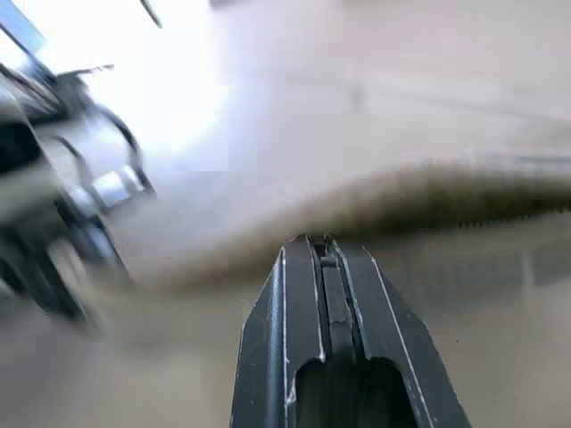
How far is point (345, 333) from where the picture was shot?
0.061 meters

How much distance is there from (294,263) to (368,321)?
0.064 ft

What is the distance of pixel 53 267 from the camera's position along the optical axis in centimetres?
17.9

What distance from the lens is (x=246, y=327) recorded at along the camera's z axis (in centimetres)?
6.4

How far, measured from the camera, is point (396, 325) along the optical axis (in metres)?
0.062

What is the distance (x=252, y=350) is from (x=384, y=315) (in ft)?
0.080

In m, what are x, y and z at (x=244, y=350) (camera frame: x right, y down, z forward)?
(-0.006, 0.023, 0.060)

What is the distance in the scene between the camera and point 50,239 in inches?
6.97

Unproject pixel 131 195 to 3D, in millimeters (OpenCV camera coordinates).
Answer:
(-85, -10, 199)

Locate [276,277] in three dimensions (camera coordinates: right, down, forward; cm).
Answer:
(-0.1, 1.3, 7.3)

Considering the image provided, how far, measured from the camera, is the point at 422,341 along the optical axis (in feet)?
0.198

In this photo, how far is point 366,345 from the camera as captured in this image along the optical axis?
2.30 inches

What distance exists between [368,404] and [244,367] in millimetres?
22

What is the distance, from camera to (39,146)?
18.0 centimetres

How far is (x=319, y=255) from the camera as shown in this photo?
0.082m

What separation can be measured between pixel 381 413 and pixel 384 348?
0.011 m
